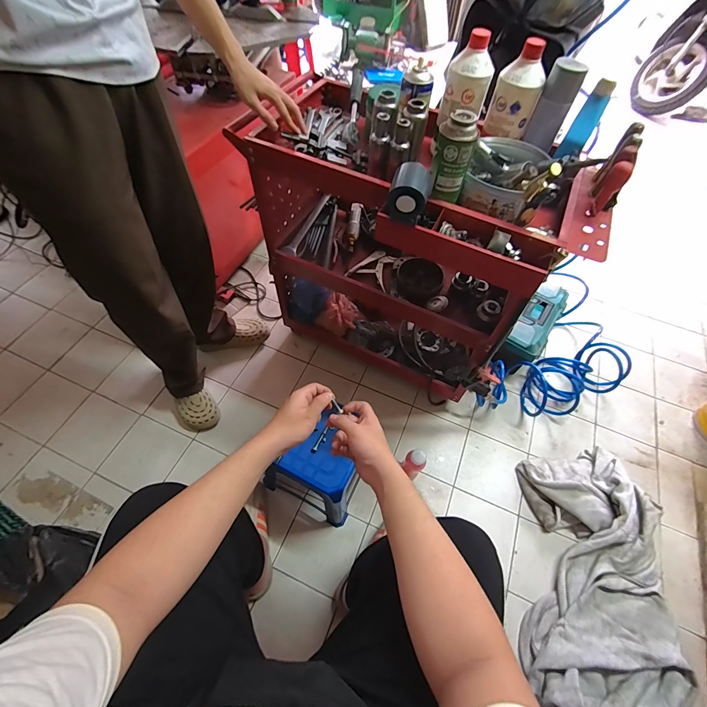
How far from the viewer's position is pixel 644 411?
1.268 m

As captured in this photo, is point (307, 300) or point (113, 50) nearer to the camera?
point (113, 50)

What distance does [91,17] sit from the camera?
496 mm

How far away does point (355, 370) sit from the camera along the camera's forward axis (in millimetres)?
1278

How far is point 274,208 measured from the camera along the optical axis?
933 mm

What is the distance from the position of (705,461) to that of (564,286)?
2.511 feet

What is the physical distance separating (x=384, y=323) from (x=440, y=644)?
0.991 metres

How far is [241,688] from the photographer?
1.257ft

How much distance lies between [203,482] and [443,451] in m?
0.848

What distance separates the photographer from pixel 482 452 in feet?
3.756

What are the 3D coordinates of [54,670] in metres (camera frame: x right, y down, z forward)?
(-0.225, 0.239, 0.261)

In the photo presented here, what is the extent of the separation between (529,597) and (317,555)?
23.33 inches

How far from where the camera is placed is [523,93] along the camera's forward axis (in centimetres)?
67.9

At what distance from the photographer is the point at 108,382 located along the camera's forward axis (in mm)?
1226

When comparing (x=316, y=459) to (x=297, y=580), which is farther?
(x=297, y=580)

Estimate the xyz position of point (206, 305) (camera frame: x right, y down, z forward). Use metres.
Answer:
(-0.451, -0.146, 1.061)

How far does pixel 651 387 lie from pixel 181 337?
165.1 cm

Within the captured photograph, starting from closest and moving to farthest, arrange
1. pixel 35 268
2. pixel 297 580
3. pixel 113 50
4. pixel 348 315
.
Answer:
pixel 113 50 < pixel 297 580 < pixel 348 315 < pixel 35 268

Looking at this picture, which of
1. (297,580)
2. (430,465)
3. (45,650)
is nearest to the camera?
(45,650)

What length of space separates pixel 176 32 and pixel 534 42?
3.736ft

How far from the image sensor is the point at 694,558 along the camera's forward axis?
1.033m

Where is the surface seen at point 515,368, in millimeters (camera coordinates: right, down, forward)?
(599, 56, 1280)

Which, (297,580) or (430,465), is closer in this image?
(297,580)
